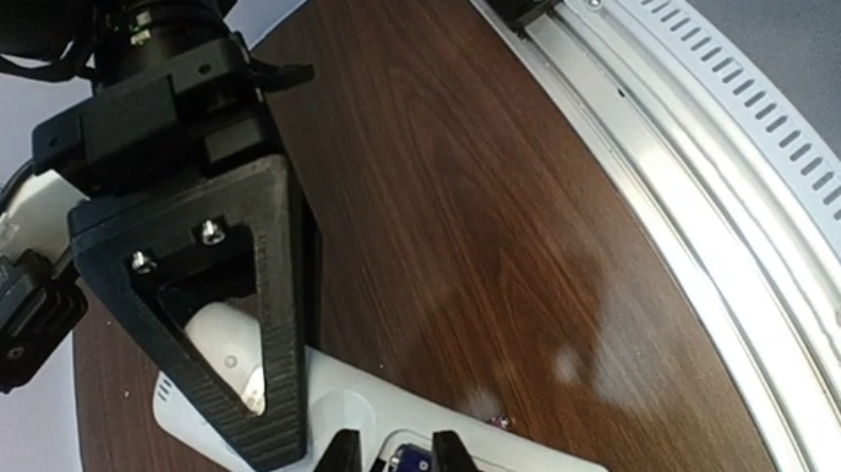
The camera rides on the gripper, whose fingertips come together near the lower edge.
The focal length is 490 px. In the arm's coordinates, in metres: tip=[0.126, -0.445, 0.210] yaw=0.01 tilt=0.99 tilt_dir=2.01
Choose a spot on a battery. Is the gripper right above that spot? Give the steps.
Battery: at (411, 468)
Spot straight below the gripper: (582, 418)
Error right in the image ≈ -0.009 m
Error up in the image ≈ -0.007 m
Image right, in the arm's axes = (cos(yaw), sin(yaw)) = (cos(0.01), sin(0.01)) = (1.000, 0.010)
Image up, in the arm's axes = (-sin(yaw), cos(yaw)) = (-0.010, 1.000)
Move = error right × image right + error up × image up = -0.009 × (1.000, 0.010) + (-0.007) × (-0.010, 1.000) = (-0.009, -0.007) m
Goal = tip + move = (0.126, -0.445) + (-0.009, -0.007) = (0.117, -0.452) m
Distance to move = √((-0.009)² + (-0.007)²) = 0.011 m
Lined up (within 0.02 m)? 0.011 < 0.02, so yes
